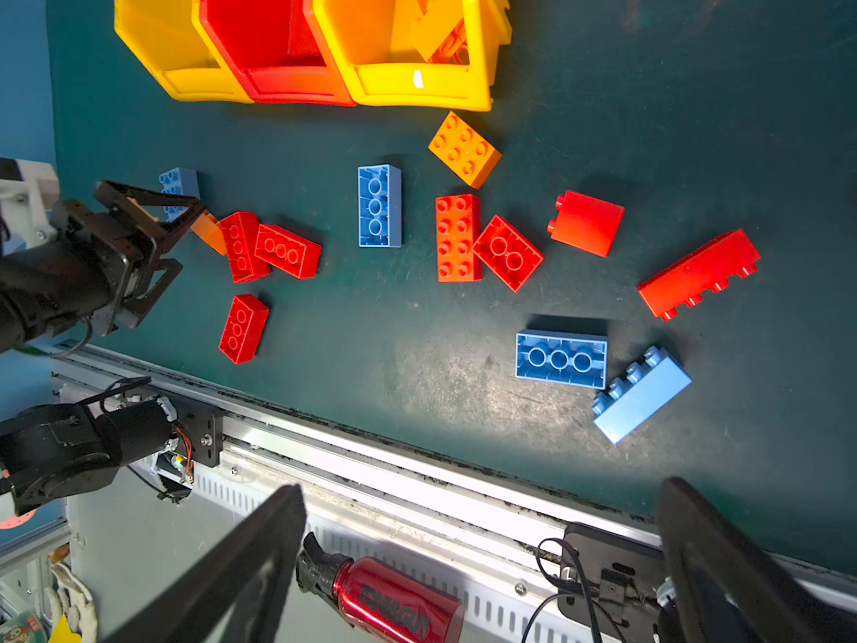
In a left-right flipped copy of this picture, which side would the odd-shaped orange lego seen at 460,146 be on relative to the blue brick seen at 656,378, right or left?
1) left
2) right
2
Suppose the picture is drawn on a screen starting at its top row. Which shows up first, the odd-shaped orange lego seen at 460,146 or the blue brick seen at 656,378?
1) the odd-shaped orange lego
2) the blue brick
1
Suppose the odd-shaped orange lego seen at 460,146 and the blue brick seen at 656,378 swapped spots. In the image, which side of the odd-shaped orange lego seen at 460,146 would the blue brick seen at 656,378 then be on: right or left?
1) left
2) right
1
